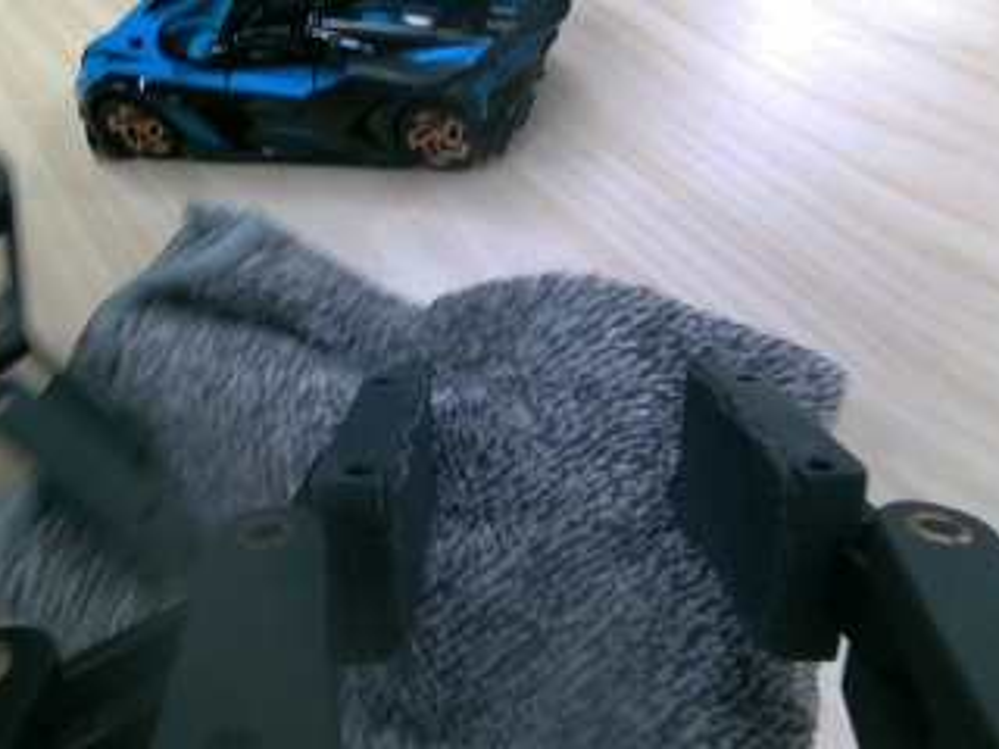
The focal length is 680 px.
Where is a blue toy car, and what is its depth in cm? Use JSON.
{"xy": [319, 73], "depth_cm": 17.2}
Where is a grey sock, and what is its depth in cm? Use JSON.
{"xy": [572, 454], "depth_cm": 9.2}
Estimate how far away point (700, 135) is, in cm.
18.1
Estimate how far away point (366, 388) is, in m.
0.09
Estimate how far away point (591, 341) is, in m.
0.10
